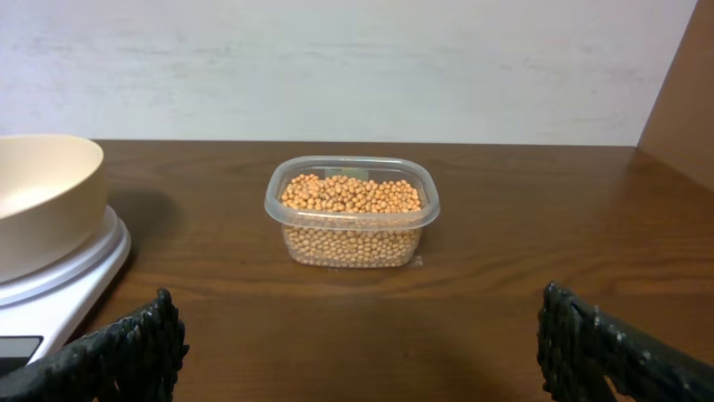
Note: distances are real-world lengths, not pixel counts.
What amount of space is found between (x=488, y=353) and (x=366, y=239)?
130 millimetres

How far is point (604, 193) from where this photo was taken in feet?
1.561

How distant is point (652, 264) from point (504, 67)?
13.81 inches

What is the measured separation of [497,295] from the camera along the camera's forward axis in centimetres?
32.0

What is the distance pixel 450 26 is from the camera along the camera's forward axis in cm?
53.4

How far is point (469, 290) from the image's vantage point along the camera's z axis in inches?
12.79

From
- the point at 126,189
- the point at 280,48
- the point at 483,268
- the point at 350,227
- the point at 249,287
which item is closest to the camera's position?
the point at 350,227

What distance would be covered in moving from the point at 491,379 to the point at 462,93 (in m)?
0.453

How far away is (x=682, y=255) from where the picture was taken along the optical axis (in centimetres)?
36.9

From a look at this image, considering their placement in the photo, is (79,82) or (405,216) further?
(79,82)

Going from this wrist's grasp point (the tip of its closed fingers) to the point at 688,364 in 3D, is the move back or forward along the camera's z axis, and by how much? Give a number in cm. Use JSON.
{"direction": "back", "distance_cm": 3.9}

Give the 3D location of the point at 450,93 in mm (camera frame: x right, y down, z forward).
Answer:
(156, -171, 584)

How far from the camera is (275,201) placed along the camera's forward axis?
313 millimetres

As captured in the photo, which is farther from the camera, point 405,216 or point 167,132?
point 167,132

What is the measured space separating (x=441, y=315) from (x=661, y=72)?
1.979ft

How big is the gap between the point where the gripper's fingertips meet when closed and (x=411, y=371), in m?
0.190

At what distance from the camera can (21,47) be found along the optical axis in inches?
20.19

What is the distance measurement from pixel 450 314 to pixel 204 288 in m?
0.216

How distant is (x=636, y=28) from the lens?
554 millimetres

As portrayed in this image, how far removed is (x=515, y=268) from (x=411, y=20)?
0.379m

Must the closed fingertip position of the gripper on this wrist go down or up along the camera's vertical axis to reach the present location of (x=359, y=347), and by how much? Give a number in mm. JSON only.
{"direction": "down", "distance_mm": 78}

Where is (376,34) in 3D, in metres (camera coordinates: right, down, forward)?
(0.034, -0.243, 0.533)

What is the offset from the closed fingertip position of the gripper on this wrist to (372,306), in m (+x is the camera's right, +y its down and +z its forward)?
(0.016, 0.057, 0.214)

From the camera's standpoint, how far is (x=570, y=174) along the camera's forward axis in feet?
1.701

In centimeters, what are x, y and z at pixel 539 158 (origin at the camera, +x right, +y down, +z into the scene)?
(29.1, -6.4, 56.5)

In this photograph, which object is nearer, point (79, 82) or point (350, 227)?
point (350, 227)

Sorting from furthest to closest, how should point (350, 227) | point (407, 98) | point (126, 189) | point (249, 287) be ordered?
1. point (407, 98)
2. point (126, 189)
3. point (249, 287)
4. point (350, 227)
